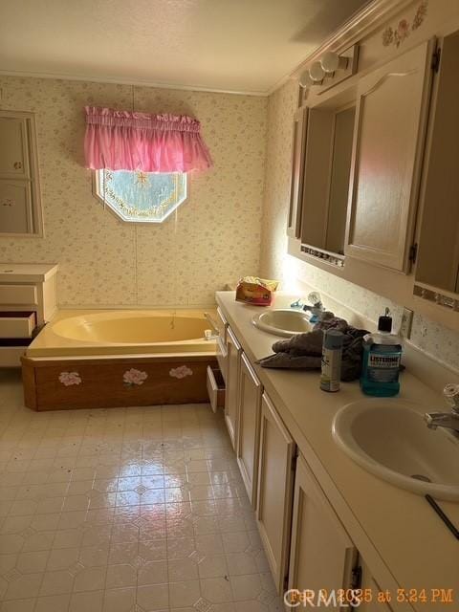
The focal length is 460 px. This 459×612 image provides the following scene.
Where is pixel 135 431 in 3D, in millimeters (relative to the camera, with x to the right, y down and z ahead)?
(-571, 762, 2766)

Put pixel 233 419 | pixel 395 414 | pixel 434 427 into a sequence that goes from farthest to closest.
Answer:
1. pixel 233 419
2. pixel 395 414
3. pixel 434 427

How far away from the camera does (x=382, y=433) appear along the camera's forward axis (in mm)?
1301

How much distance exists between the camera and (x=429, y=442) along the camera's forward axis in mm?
1214

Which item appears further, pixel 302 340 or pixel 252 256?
pixel 252 256

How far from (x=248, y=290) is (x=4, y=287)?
6.02 ft

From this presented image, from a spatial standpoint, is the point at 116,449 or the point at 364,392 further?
the point at 116,449

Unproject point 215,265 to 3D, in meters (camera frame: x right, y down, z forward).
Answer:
(-0.12, -0.35, 3.95)

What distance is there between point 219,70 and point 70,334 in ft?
7.20

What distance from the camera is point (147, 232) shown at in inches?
149

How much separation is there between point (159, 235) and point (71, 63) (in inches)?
53.6

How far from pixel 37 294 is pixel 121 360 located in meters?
0.87

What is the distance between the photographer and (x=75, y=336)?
11.6ft

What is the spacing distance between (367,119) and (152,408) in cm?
226

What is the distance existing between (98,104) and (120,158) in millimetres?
433

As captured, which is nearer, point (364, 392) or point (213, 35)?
point (364, 392)

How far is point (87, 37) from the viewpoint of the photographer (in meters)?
2.55

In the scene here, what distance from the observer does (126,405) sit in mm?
3082

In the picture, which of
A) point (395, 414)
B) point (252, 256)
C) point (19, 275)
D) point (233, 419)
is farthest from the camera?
point (252, 256)

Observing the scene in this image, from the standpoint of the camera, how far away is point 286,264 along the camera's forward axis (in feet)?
10.6

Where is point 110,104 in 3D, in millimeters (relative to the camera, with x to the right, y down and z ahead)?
(-914, -1545, 3504)

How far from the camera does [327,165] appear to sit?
2.18 m

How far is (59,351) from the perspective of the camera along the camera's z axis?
117 inches
